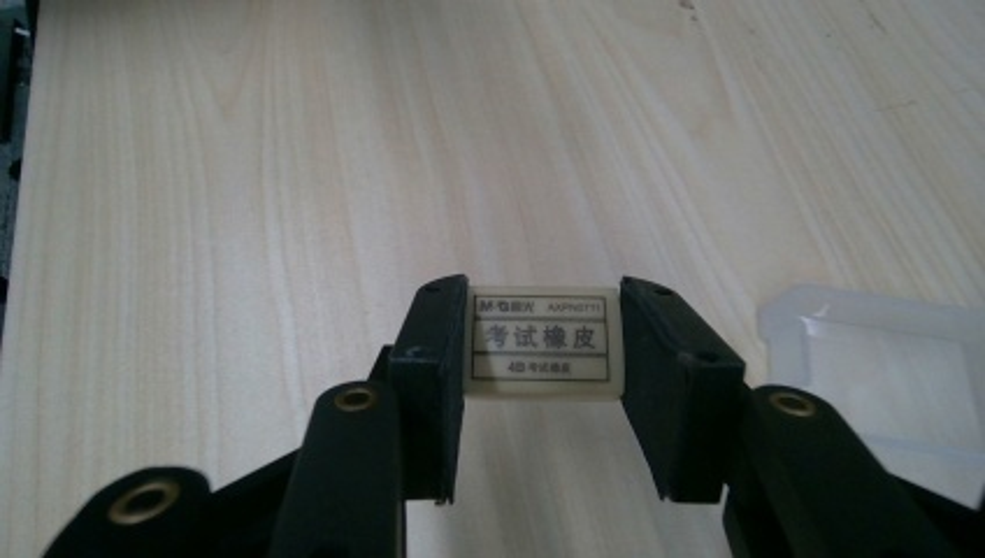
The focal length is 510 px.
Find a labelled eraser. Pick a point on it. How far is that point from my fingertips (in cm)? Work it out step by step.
Where the fingertips would meet: pixel (531, 317), depth ≈ 11.2 cm
Labelled eraser: pixel (542, 331), depth ≈ 8.9 cm
Ahead = object depth - fingertip depth = 8.9 - 11.2 = -2.3 cm
Right of the fingertips ≈ 0.0 cm
Down from the fingertips ≈ 0.1 cm
Distance = sqrt(ahead^2 + right^2 + down^2) = sqrt((-2.3)^2 + 0.0^2 + 0.1^2) = 2.3 cm
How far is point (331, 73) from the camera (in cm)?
19.5
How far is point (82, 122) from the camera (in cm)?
18.0
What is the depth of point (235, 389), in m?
0.148
